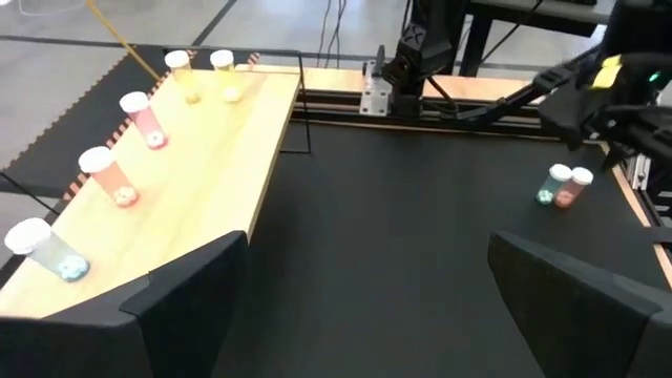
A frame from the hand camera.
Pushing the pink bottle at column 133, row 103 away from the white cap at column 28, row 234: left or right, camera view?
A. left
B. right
B
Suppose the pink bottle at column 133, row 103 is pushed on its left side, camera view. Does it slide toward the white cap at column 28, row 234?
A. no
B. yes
A
